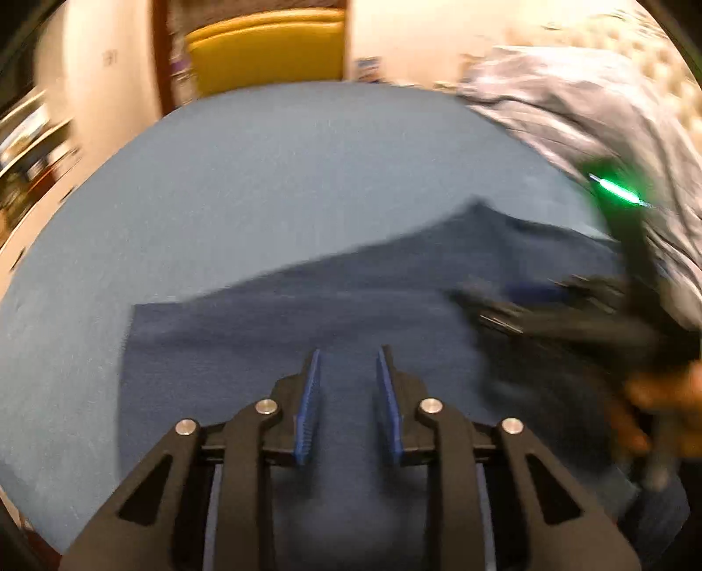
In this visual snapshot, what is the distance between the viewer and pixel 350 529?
119 mm

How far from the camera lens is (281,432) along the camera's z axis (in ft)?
0.230

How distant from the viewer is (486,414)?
0.156 meters

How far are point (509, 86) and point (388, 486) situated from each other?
125.7 centimetres

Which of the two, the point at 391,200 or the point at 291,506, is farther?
the point at 391,200

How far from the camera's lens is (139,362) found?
184 mm

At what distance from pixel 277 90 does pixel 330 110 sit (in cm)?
54.2

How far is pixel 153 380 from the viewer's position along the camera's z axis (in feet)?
0.575

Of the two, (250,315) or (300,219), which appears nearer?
(250,315)

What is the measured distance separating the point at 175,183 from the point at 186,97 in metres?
2.401

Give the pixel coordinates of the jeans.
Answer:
[307,321]

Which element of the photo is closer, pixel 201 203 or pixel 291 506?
pixel 291 506

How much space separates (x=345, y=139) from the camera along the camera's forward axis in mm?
518

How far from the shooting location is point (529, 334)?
13.9 cm

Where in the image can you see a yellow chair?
[268,48]

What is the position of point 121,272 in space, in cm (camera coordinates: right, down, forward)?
(-28.5, -2.7, 25.6)

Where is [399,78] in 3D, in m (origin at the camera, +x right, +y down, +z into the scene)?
(0.390, -1.664, 1.621)

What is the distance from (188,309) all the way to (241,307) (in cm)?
5.6

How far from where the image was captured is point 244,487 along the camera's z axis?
0.048 metres
